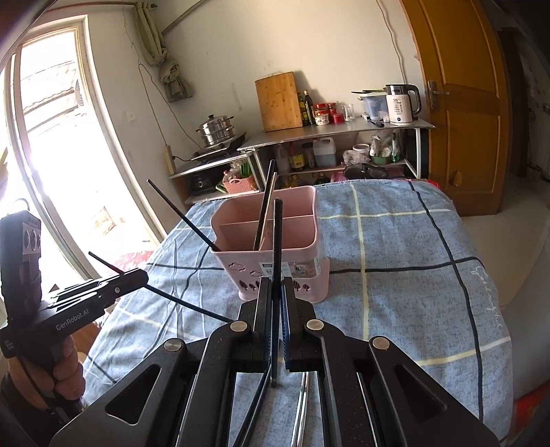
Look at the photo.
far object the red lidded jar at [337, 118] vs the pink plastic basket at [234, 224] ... The red lidded jar
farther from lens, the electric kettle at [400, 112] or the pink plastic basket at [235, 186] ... The pink plastic basket
